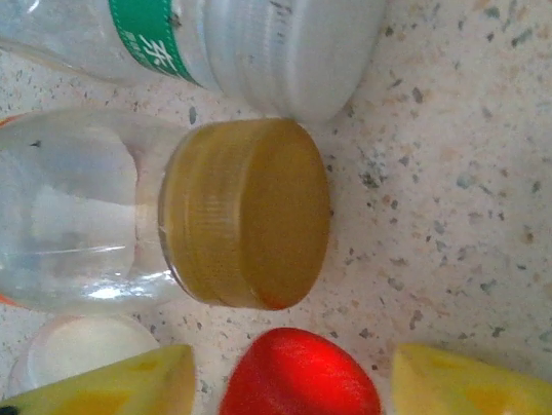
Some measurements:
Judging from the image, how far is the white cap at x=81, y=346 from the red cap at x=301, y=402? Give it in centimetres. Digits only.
7.4
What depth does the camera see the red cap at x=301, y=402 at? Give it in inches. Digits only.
2.7
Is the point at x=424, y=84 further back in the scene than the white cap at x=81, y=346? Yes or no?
No.
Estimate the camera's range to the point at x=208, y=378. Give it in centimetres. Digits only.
13.1
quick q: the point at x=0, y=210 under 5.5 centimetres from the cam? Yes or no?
No.
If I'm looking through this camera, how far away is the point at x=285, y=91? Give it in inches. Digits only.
2.9
